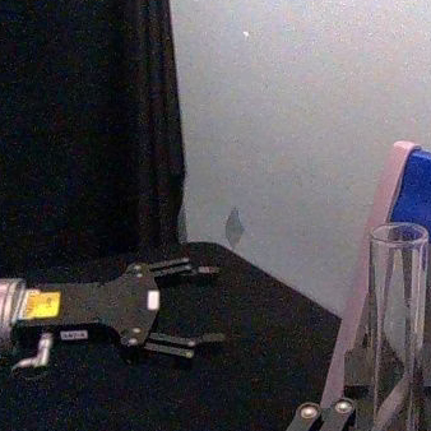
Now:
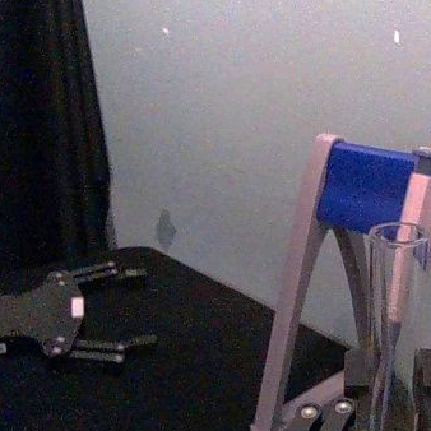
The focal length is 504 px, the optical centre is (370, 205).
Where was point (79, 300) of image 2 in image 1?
[155, 293]
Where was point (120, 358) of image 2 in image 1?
[190, 354]
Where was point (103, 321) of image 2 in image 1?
[177, 316]
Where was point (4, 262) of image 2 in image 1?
[87, 249]
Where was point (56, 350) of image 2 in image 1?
[132, 340]
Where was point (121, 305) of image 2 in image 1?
[192, 298]
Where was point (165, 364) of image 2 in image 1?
[231, 360]
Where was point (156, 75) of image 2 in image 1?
[234, 77]
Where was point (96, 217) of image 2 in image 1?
[170, 211]
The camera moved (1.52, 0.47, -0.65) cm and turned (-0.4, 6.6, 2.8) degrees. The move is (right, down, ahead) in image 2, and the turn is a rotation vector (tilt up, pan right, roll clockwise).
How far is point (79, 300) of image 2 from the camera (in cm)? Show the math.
In image 1: (155, 293)
Lens distortion: small
Corrected for the turn = (155, 293) rotated by (0.4, -6.6, -2.8) degrees = (88, 307)
Parallax in x = 88 − 79 = 9 px, too small to triangulate
Depth by eye ≈ 40.4 cm
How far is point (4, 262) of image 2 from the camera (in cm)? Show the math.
In image 1: (87, 249)
Lens distortion: too large to triangulate
Depth by eye ≈ 90.8 cm
